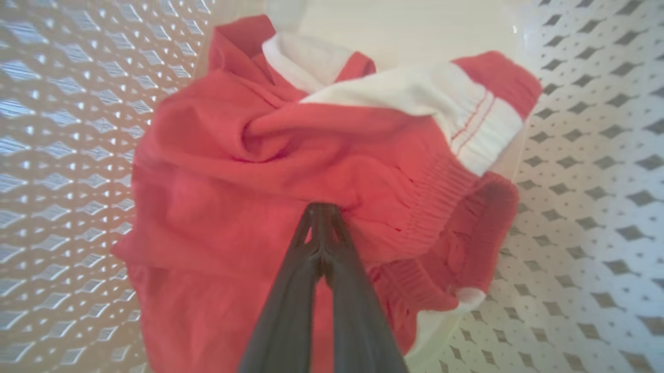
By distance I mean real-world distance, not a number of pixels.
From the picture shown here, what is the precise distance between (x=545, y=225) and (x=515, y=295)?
0.119ft

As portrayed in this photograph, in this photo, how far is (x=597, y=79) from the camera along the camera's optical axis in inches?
4.01

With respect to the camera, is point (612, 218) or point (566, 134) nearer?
point (612, 218)

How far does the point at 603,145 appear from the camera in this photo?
9.8cm

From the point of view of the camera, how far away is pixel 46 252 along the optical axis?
0.334 feet

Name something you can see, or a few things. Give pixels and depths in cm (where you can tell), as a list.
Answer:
- basket wall [581, 155]: 10.6 cm
- red clothing [249, 171]

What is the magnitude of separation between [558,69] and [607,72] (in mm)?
23

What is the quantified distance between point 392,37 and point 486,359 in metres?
0.18

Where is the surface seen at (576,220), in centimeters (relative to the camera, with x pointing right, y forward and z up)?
(10.4, 10.3, -1.7)

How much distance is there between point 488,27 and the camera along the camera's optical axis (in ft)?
0.45

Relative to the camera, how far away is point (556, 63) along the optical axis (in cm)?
12.0

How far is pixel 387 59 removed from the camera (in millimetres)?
154

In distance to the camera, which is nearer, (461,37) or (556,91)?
(556,91)

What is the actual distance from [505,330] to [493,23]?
16.0 centimetres

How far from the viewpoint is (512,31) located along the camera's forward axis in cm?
13.2

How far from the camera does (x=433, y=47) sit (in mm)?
151

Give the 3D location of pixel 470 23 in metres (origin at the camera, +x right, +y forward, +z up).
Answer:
(0.080, 0.141, 0.089)

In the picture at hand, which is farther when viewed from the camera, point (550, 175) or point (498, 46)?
point (498, 46)
